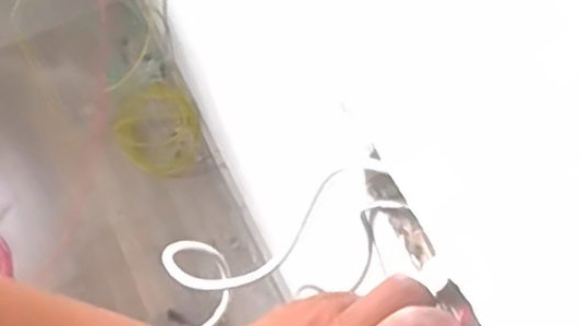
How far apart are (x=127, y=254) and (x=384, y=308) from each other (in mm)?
963

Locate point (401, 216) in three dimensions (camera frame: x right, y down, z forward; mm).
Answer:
(71, 34, 495)

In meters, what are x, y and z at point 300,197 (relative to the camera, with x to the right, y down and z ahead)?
(0.018, 0.061, 1.338)

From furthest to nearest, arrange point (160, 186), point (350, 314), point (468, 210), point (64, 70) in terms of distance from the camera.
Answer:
1. point (64, 70)
2. point (160, 186)
3. point (468, 210)
4. point (350, 314)

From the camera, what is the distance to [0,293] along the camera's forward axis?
0.342 meters

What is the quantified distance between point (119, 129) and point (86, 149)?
9.6 centimetres

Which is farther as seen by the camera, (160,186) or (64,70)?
(64,70)

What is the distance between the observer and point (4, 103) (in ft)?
4.859

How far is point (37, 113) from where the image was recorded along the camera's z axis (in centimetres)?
146.4

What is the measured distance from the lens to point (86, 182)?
4.541 ft

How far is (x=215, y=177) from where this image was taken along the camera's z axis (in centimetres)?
145.2

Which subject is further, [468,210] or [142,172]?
[142,172]

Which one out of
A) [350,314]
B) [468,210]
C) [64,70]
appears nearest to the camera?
[350,314]

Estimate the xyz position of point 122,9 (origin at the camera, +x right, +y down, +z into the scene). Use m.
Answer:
(-0.323, -0.296, 1.468)

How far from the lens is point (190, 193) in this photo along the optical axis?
4.516 feet

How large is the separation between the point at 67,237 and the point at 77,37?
1.312 feet

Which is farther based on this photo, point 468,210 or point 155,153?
point 155,153

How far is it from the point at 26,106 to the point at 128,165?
0.865 ft

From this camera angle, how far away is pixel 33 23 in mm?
1485

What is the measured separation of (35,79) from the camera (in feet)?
4.867

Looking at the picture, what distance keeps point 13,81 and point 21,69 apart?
28 mm

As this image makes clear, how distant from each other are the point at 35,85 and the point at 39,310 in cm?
121.1

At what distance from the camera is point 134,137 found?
1362 mm
